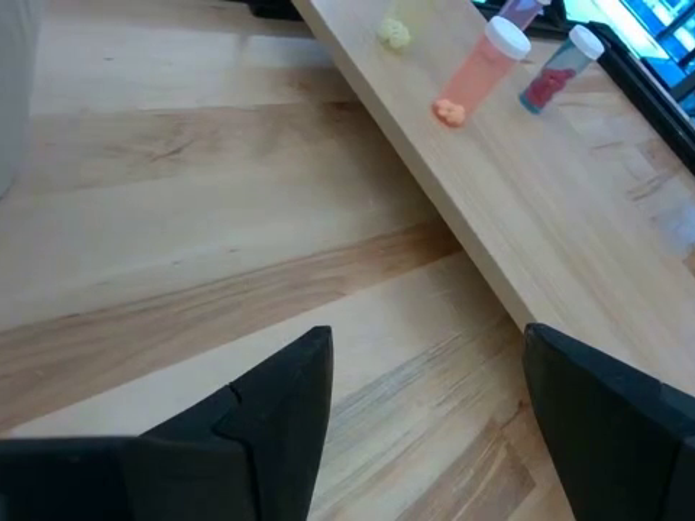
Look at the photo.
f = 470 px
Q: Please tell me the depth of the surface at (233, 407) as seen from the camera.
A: 6.8 centimetres
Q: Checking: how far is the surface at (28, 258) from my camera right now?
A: 19.0 centimetres
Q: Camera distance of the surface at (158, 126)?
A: 25.0 centimetres
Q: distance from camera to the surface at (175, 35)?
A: 29.0 centimetres
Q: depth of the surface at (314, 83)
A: 32.8 centimetres
